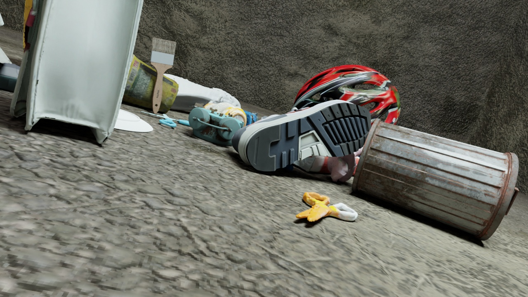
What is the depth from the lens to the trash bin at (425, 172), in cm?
56.5
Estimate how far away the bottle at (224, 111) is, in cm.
77.7
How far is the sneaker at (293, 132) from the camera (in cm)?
60.3
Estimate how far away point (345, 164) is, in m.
0.64
